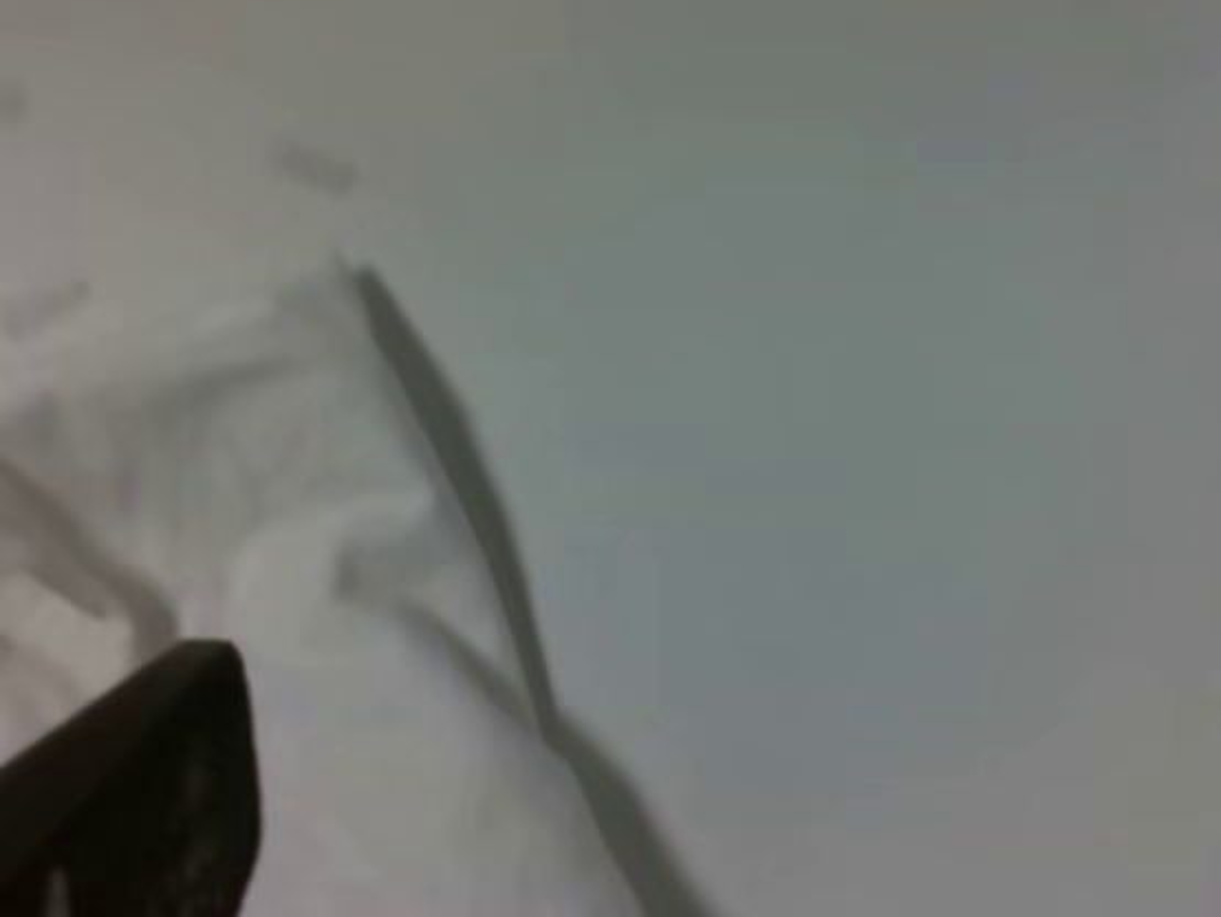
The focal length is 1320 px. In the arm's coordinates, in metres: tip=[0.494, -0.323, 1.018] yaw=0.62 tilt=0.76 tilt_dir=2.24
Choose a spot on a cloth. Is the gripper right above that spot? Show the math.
Cloth: pixel (228, 477)
Spot straight below the gripper: (764, 852)
Error right in the picture ≈ -0.165 m
Error up in the picture ≈ 0.113 m
Picture right, in the arm's axes = (cos(yaw), sin(yaw)) = (cos(0.62), sin(0.62)) = (0.814, 0.581)
Picture up, in the arm's axes = (-sin(yaw), cos(yaw)) = (-0.581, 0.814)
Move = error right · picture right + error up · picture up = -0.165 · (0.814, 0.581) + 0.113 · (-0.581, 0.814) = (-0.200, -0.004) m
Target = tip + move = (0.494, -0.323) + (-0.200, -0.004) = (0.294, -0.327) m
Distance to move = √((-0.200)² + (-0.004)²) = 0.200 m
Lined up (within 0.02 m)? 0.200 ≥ 0.02, so no
